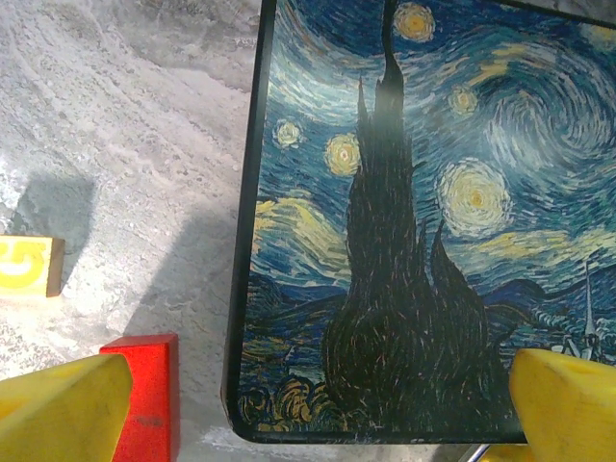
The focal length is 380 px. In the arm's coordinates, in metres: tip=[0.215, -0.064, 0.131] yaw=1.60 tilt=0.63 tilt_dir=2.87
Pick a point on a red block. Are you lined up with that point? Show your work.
Red block: at (150, 432)
Where the gripper would land if lowered straight down: (297, 351)
Error right in the image ≈ -0.056 m
Error up in the image ≈ -0.041 m
Image right, in the arm's axes = (cos(yaw), sin(yaw)) = (cos(1.60), sin(1.60)) = (-0.029, 1.000)
Image up, in the arm's axes = (-sin(yaw), cos(yaw)) = (-1.000, -0.029)
Move = error right * image right + error up * image up = -0.056 * (-0.029, 1.000) + (-0.041) * (-1.000, -0.029) = (0.043, -0.055) m
Target = tip + move = (0.215, -0.064) + (0.043, -0.055) = (0.258, -0.119) m
Distance to move = sqrt(0.043^2 + (-0.055)^2) = 0.070 m
Lined up (within 0.02 m)? 0.070 >= 0.02, so no
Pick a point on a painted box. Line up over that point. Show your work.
Painted box: at (426, 231)
Where the gripper would land if lowered straight down: (297, 351)
Error right in the image ≈ 0.048 m
Error up in the image ≈ 0.042 m
Image right, in the arm's axes = (cos(yaw), sin(yaw)) = (cos(1.60), sin(1.60)) = (-0.029, 1.000)
Image up, in the arm's axes = (-sin(yaw), cos(yaw)) = (-1.000, -0.029)
Move = error right * image right + error up * image up = 0.048 * (-0.029, 1.000) + 0.042 * (-1.000, -0.029) = (-0.043, 0.047) m
Target = tip + move = (0.215, -0.064) + (-0.043, 0.047) = (0.172, -0.017) m
Distance to move = sqrt((-0.043)^2 + 0.047^2) = 0.064 m
Lined up already (within 0.02 m)? 0.064 >= 0.02, so no
